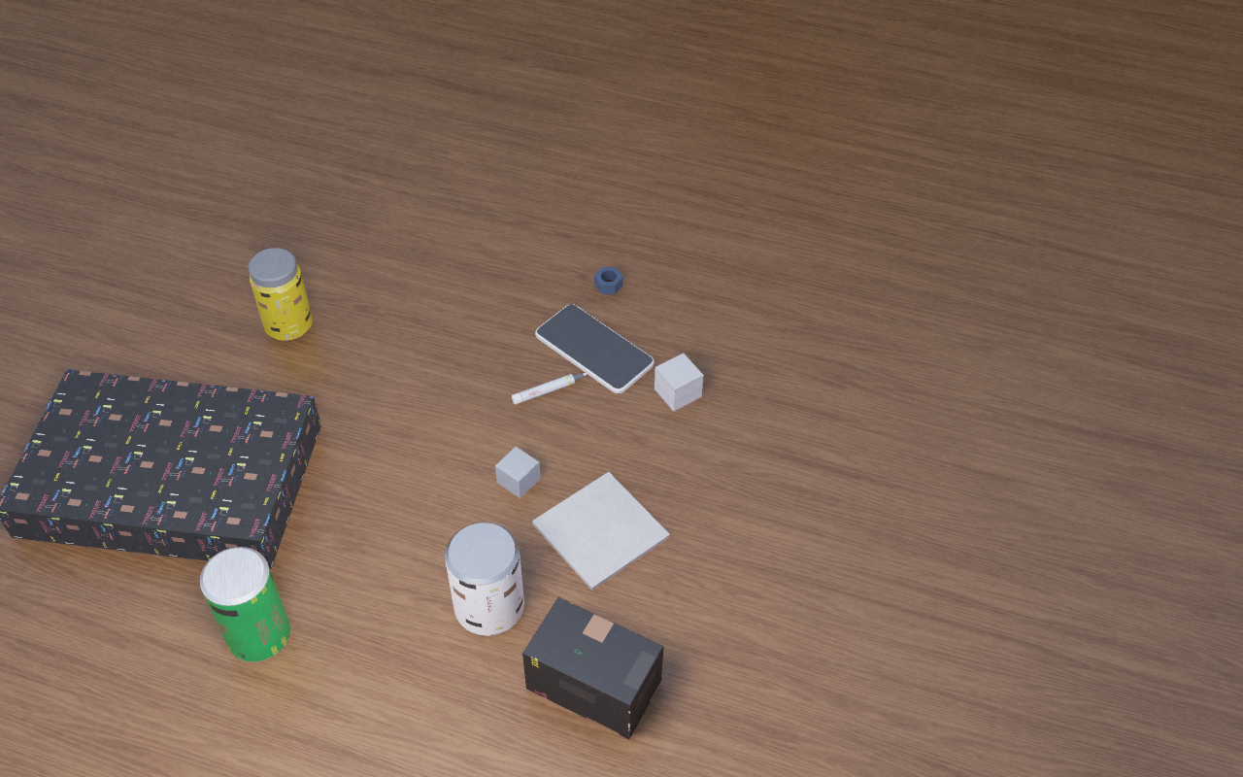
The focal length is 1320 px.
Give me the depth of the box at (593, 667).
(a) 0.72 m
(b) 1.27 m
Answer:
(b) 1.27 m
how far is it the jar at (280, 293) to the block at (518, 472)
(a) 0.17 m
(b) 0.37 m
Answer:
(b) 0.37 m
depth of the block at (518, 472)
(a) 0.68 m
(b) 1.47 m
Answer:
(b) 1.47 m
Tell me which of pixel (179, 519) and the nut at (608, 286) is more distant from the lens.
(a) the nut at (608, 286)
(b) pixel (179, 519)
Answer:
(a) the nut at (608, 286)
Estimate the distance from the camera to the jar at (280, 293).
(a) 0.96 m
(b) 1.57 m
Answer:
(b) 1.57 m
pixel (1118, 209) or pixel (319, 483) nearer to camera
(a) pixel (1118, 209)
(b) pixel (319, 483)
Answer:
(b) pixel (319, 483)
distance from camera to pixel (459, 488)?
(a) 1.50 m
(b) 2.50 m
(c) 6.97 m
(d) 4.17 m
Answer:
(a) 1.50 m
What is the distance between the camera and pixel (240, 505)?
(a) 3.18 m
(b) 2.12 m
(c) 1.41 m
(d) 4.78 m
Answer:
(c) 1.41 m
